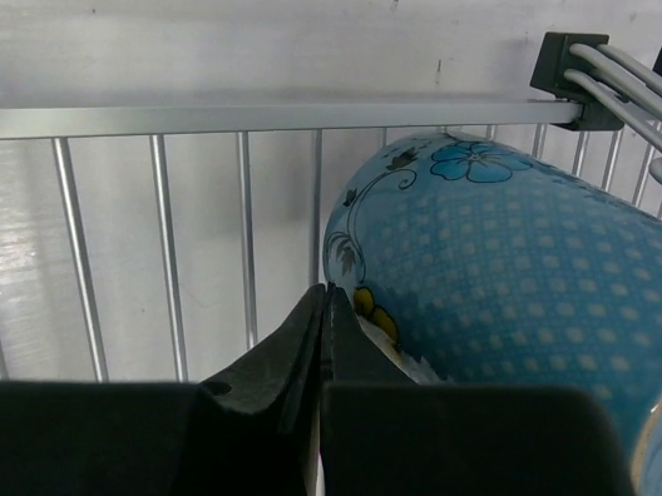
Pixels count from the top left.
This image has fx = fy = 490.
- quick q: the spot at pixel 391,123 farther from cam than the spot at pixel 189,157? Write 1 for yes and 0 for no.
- 0
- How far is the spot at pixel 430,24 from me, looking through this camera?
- 20.5 cm
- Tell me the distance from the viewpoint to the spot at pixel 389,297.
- 12.4 cm
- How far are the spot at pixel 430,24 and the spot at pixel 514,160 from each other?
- 10.2 cm
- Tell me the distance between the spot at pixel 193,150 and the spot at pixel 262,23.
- 5.3 cm
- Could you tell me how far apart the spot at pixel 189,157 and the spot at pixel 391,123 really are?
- 8.6 cm
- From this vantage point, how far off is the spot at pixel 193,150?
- 18.4 cm
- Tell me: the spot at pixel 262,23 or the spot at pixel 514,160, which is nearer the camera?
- the spot at pixel 514,160
